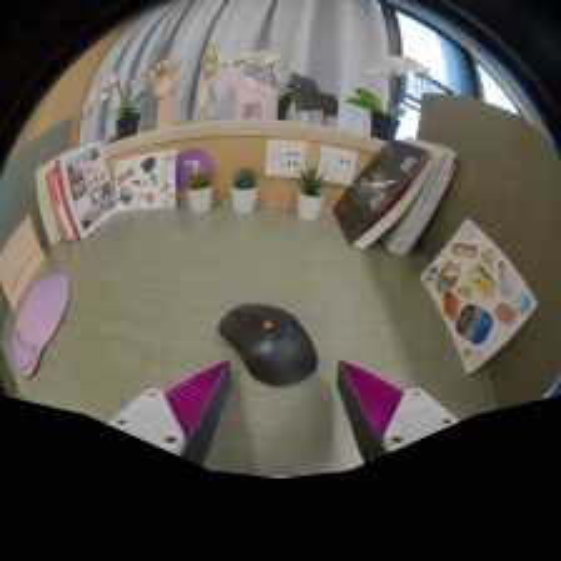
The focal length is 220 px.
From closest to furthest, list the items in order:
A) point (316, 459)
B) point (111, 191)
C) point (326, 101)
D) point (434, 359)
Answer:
point (316, 459) < point (434, 359) < point (326, 101) < point (111, 191)

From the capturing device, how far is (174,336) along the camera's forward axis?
0.223 meters

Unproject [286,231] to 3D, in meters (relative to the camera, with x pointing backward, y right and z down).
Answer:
(-0.423, 0.011, -0.094)

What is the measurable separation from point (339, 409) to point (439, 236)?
1.244ft

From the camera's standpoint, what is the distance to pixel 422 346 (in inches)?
9.20

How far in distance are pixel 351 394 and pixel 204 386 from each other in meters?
0.089

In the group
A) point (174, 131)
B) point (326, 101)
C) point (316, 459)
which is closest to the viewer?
point (316, 459)

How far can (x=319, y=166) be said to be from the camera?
0.450 m

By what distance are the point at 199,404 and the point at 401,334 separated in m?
0.253

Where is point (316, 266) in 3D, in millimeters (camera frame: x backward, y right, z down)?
(-344, 57, -21)

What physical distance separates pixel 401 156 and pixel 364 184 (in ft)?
0.377

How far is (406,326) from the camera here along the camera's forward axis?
25.9cm

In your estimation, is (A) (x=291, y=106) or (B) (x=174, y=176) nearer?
(B) (x=174, y=176)

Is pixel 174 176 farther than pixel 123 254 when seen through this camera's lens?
Yes

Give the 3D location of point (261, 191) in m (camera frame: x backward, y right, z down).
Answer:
(-0.498, -0.046, -0.212)

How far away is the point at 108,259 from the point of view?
1.038 feet

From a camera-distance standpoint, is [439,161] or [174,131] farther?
[174,131]

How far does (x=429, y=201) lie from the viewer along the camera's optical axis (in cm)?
31.7

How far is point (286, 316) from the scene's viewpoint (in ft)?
0.687

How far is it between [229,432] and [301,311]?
16.6 centimetres

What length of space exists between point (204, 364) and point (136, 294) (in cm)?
15.6

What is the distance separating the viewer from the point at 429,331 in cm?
25.3

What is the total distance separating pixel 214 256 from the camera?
13.47 inches
